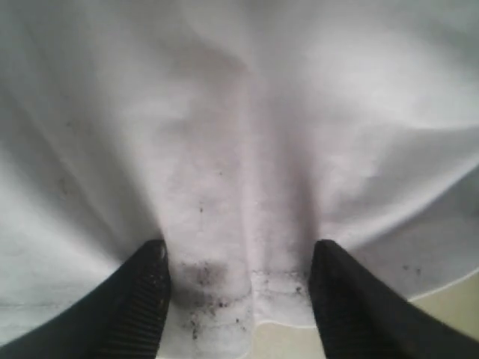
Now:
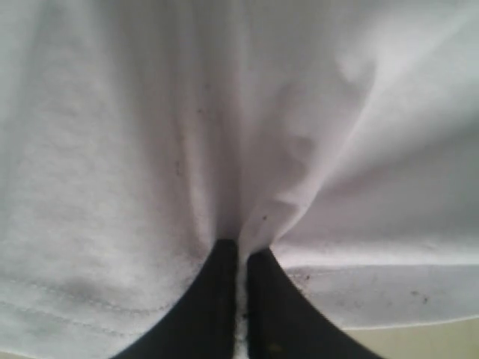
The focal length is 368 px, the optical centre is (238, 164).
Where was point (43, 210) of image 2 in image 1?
out of view
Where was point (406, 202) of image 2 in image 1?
[280, 176]
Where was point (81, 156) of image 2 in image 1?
out of view
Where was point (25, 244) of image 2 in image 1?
out of view
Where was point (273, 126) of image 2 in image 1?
[105, 126]
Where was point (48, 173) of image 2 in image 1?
out of view
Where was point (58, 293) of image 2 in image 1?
out of view
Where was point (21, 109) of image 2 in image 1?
out of view
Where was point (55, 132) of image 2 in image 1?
out of view
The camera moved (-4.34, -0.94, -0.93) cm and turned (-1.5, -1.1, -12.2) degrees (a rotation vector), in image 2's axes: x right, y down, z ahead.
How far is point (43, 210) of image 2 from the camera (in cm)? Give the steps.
In image 1: out of view, so can't triangulate
Depth by eye ≈ 11.3 cm
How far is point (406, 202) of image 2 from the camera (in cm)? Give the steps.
In image 1: (280, 176)
Lens distortion: small
With the camera's turn undone = (280, 176) rotated by (1.5, 1.1, 12.2) degrees = (285, 176)
Disparity in x = 285 − 406 = -121 px
Pixels from centre = 285 − 238 = 47 px
Depth = (focal length × move right − pixels from centre × move ahead) / disparity = (368 × (-4.34) − 47 × (-0.93)) / (-121) = (-1597.12 − (-43.71)) / (-121) = -1553.41 / (-121) = 12.8 cm
